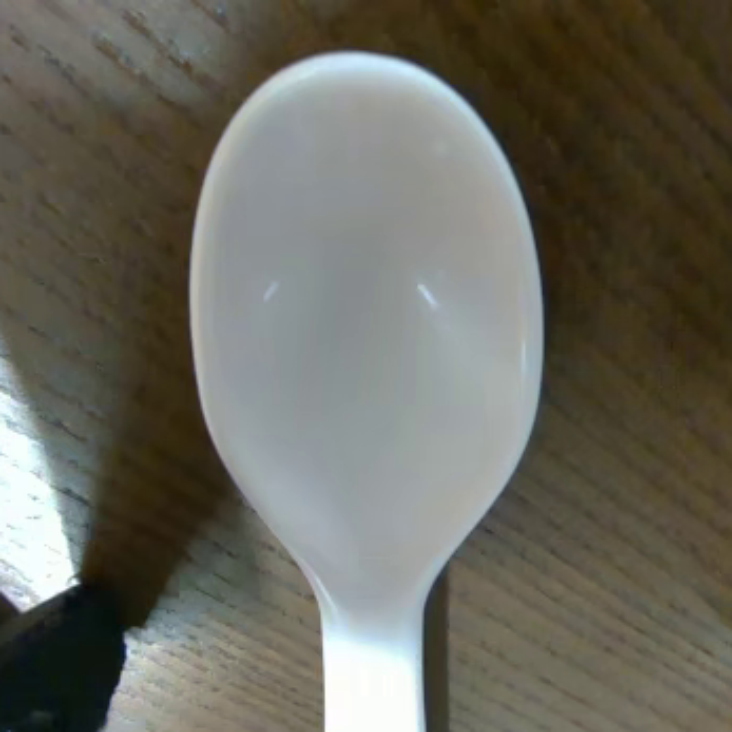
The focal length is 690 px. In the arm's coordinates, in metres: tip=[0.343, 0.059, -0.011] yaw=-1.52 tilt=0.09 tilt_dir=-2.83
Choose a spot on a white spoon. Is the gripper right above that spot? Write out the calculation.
White spoon: pixel (366, 287)
Going straight down, the gripper lands at: (415, 623)
Offset right in the image ≈ -0.005 m
Offset up in the image ≈ 0.050 m
Image right, in the arm's axes = (cos(yaw), sin(yaw)) = (cos(-1.52), sin(-1.52)) = (0.051, -0.999)
Image up, in the arm's axes = (-sin(yaw), cos(yaw)) = (0.999, 0.051)
Move = offset right × image right + offset up × image up = -0.005 × (0.051, -0.999) + 0.050 × (0.999, 0.051) = (0.050, 0.008) m
Goal = tip + move = (0.343, 0.059) + (0.050, 0.008) = (0.393, 0.067) m
Length of the move = √(0.050² + 0.008²) = 0.051 m
Lined up (within 0.02 m)? 0.051 ≥ 0.02, so no
